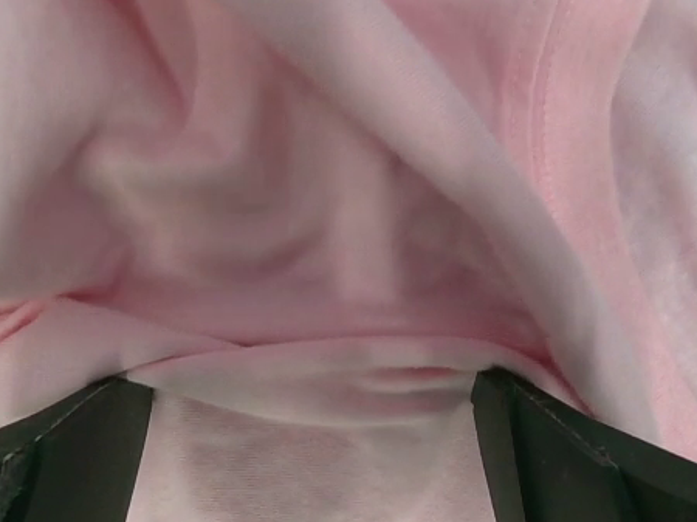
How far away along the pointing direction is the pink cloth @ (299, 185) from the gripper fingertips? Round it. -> ~2 cm
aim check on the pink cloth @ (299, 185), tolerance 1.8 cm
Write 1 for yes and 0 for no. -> 0
